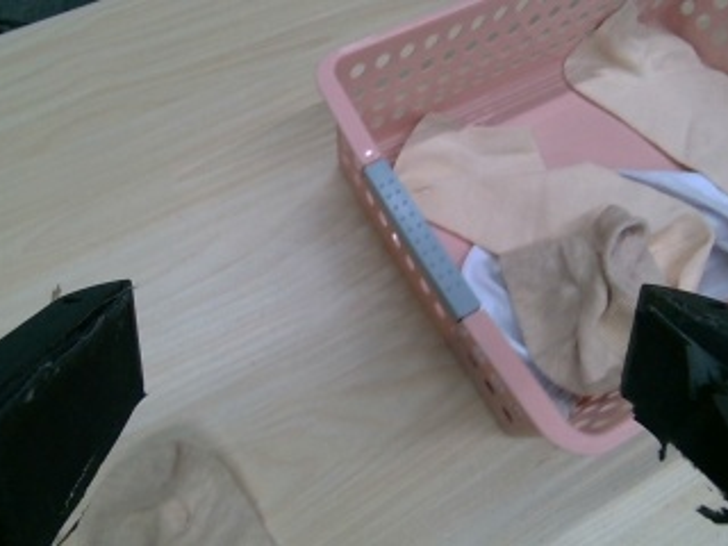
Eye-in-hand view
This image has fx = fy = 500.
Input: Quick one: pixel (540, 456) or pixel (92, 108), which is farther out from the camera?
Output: pixel (92, 108)
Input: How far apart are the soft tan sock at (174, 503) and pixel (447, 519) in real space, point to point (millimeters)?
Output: Around 135 millimeters, point to point.
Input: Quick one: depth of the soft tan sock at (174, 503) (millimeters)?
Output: It's roughly 239 millimeters from the lens.
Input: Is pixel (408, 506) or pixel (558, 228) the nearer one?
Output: Going with pixel (408, 506).
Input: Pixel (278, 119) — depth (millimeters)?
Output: Pixel (278, 119) sits about 327 millimeters away.
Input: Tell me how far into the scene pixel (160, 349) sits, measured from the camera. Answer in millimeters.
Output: Close to 266 millimeters.
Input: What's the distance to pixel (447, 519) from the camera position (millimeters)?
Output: Close to 245 millimeters.
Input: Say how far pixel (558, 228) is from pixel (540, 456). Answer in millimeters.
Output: Roughly 124 millimeters in a straight line.
